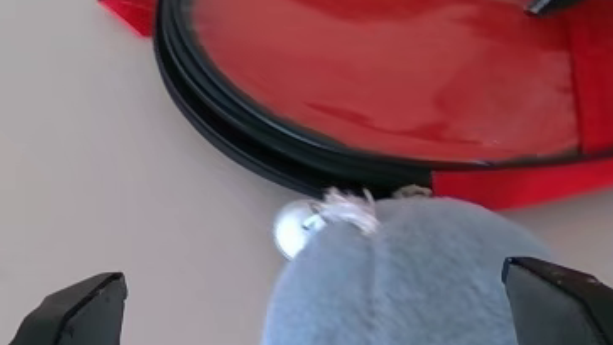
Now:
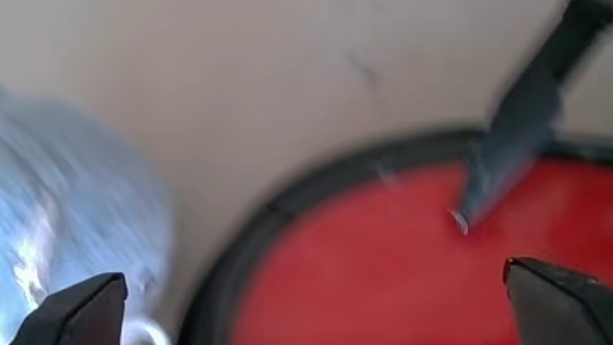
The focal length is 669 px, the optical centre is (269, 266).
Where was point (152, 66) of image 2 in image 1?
out of view
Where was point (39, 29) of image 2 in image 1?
out of view
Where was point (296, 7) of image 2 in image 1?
out of view
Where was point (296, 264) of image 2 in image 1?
out of view
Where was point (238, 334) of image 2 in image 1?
out of view
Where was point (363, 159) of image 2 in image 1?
out of view
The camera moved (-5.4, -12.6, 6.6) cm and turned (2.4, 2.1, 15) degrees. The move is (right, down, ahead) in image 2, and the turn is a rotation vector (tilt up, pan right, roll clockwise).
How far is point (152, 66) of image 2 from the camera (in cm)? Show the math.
In image 1: out of view, so can't triangulate
Depth ≈ 29.5 cm
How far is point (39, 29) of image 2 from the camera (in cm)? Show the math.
In image 1: out of view, so can't triangulate
Depth ≈ 31.1 cm
